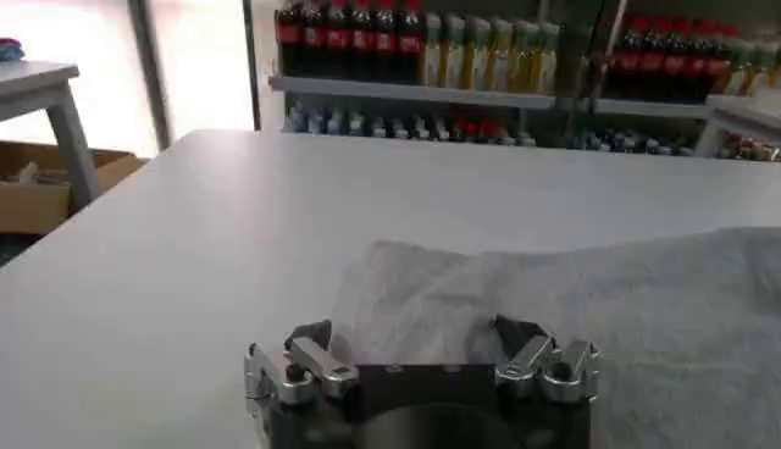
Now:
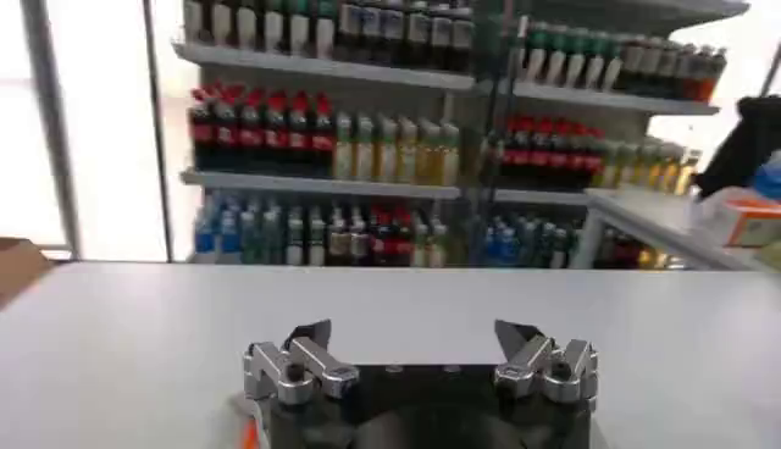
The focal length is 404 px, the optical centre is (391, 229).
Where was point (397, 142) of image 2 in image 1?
[489, 43]
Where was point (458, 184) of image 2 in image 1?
[553, 93]
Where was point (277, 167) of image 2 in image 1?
[363, 72]
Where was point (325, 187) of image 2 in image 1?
[411, 93]
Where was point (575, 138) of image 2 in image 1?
[698, 37]
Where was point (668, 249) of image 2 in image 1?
out of view
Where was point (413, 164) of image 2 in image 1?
[505, 69]
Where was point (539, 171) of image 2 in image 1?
[651, 78]
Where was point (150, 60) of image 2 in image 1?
out of view
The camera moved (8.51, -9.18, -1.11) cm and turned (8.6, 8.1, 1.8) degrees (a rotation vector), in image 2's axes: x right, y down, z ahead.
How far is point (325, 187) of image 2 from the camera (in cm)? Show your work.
Same point in image 1: (411, 93)
Lens distortion: small
Without the rotation = (411, 93) rotated by (-8.6, -8.1, -1.8) degrees = (351, 158)
Disparity in y = 158 - 187 = -29 px
Pixels from centre = 158 - 229 = -71 px
Depth = (focal length × move down - pixels from centre × move ahead) / disparity = (404 × (-9.18) - (-71) × (-1.11)) / (-29) = (-3708.72 - 78.81) / (-29) = -3787.53 / (-29) = 130.6 cm
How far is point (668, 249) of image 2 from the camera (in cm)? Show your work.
Same point in image 1: out of view, so can't triangulate
Depth by eye ≈ 103.1 cm
